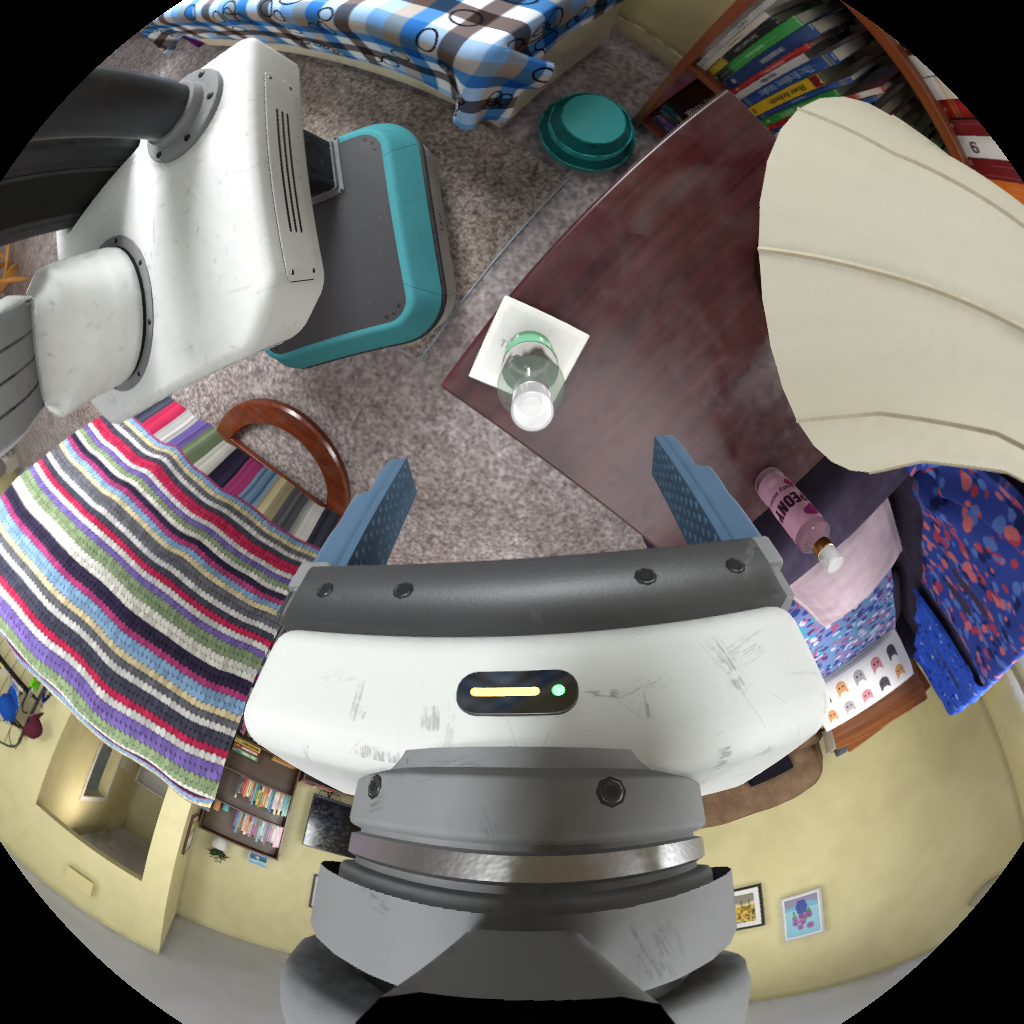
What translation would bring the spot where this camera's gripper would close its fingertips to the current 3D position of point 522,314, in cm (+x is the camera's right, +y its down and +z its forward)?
(0.2, -17.4, 16.5)

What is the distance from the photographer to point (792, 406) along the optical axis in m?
0.206

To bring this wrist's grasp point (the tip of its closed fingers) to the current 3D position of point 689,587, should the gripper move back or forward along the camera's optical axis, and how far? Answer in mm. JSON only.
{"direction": "back", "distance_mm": 97}

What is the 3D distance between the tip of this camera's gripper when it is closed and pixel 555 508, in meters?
1.025

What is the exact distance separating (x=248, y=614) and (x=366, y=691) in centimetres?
59.3

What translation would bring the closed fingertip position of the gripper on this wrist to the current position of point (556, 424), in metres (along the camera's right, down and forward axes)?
(0.042, -0.077, 0.240)

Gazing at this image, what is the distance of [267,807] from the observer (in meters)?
2.087

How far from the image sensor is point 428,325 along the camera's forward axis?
2.169 feet

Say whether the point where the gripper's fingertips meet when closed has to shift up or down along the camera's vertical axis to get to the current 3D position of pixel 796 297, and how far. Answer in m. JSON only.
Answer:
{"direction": "up", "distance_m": 0.108}

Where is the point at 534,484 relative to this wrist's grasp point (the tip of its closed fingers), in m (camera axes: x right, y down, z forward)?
(0.061, -0.063, 0.966)

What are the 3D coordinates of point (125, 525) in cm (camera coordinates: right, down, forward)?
(-62.5, 2.2, 35.6)

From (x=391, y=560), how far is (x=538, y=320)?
1.189 meters

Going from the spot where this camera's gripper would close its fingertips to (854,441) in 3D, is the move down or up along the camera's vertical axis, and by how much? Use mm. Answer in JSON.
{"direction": "up", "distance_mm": 31}

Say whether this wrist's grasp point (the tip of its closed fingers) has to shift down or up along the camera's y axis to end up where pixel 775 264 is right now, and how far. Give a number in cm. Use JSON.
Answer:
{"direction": "up", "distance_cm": 12.9}

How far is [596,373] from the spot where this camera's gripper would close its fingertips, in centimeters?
25.2

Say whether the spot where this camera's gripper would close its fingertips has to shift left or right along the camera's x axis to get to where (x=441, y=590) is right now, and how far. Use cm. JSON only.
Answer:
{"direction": "left", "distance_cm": 2.3}

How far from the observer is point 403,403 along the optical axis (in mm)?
982

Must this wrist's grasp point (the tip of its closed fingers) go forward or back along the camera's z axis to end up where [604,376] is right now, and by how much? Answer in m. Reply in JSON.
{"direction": "forward", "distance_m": 0.204}

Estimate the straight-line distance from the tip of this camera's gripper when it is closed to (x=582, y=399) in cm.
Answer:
25.3

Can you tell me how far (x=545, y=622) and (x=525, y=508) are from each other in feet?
3.674
